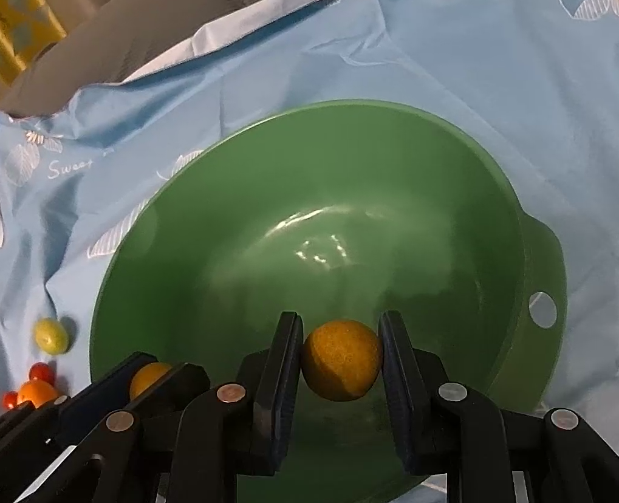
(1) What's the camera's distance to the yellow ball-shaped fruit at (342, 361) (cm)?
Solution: 10.3cm
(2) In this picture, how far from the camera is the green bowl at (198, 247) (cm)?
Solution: 23.8cm
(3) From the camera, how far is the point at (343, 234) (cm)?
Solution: 23.4cm
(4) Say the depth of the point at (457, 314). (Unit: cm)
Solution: 17.4cm
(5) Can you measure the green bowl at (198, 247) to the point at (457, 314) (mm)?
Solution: 162mm
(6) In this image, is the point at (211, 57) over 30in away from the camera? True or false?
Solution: false
